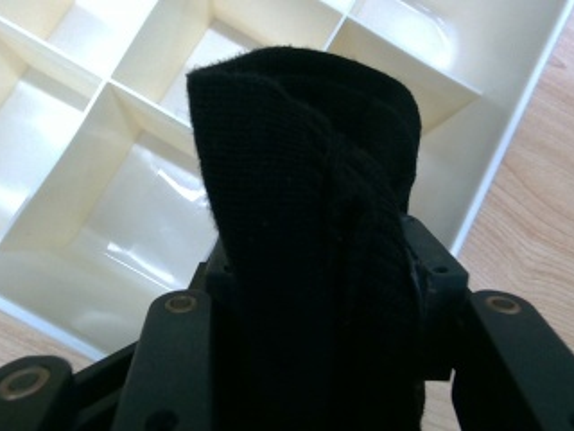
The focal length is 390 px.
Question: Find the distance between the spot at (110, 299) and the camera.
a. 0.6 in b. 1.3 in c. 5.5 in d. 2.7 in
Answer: c.

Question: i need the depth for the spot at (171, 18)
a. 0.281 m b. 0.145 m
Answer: b.

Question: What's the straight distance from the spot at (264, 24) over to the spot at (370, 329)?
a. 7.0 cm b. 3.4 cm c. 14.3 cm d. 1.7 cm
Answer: c.

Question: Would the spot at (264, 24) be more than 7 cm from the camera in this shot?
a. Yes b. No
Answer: a.

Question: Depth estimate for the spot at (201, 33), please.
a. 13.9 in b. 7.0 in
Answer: b.

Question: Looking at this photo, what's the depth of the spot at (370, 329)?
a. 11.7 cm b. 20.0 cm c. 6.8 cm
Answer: c.

